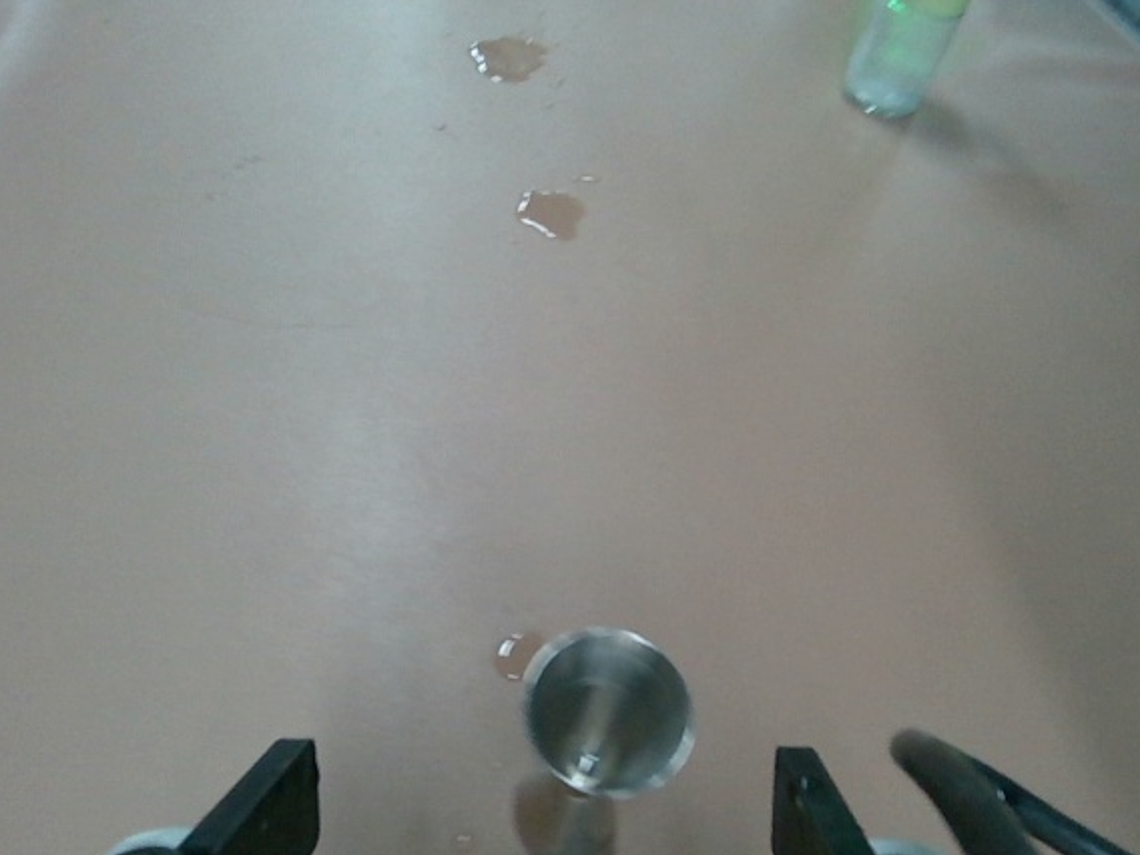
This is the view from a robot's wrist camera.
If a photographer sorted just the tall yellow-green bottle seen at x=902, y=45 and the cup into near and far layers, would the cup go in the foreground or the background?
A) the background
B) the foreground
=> B)
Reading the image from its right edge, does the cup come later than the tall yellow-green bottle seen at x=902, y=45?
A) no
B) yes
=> B)
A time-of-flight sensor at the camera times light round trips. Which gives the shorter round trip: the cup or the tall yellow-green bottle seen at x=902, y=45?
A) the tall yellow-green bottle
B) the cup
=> B)
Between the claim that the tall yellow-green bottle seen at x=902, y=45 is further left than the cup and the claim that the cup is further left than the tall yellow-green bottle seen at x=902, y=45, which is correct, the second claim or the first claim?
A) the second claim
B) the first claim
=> A)
